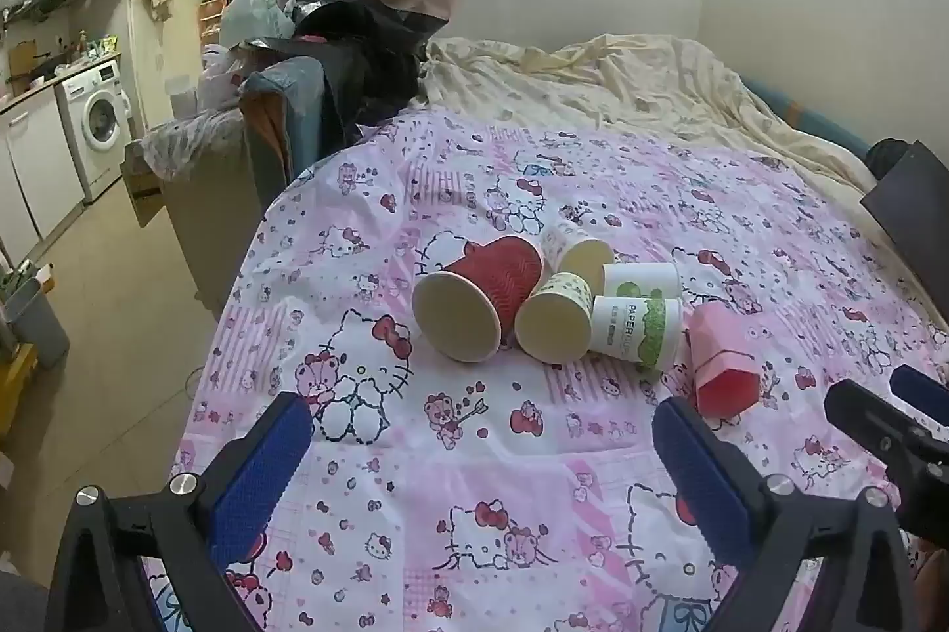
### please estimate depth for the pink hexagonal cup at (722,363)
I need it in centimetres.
around 30.2 cm

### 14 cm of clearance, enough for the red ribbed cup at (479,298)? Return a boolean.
true

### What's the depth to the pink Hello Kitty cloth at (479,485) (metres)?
around 0.262 m

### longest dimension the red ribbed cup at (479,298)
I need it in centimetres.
around 12.8 cm

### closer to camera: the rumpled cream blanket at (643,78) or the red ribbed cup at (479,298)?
the red ribbed cup

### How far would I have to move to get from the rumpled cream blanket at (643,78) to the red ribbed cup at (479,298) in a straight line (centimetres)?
around 136.3 cm

